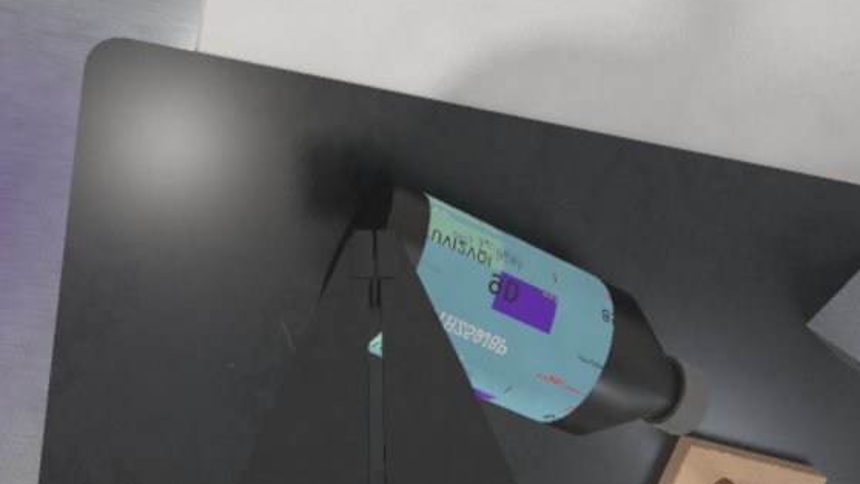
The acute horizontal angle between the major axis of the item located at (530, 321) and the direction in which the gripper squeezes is 28 deg.
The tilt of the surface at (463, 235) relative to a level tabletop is 59 deg.
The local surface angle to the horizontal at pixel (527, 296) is 36 deg.
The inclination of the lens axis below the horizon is 68 deg.
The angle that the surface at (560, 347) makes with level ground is 14 deg.
